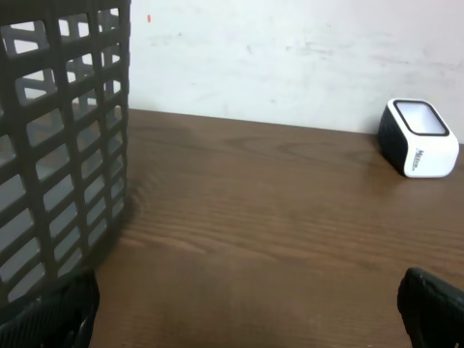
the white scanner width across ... 12 centimetres
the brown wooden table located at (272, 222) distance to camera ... 37 centimetres
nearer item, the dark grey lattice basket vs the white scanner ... The dark grey lattice basket
